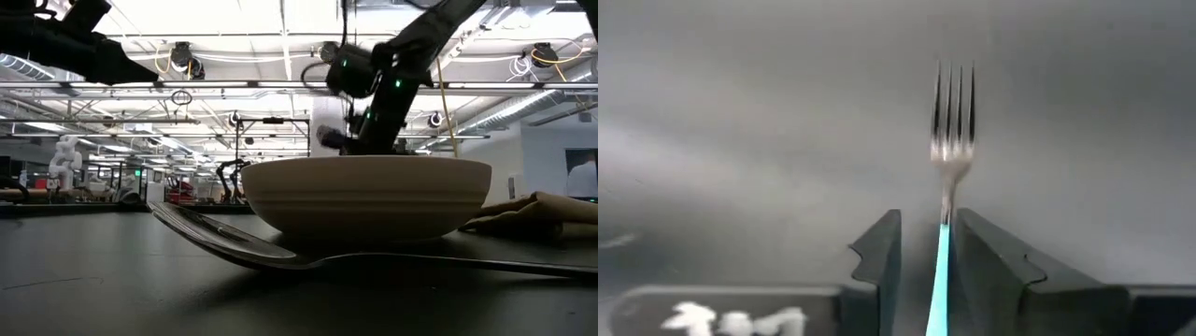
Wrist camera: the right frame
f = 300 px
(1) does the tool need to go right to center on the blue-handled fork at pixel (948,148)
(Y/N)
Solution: Y
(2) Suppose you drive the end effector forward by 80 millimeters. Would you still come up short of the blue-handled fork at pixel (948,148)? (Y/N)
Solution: N
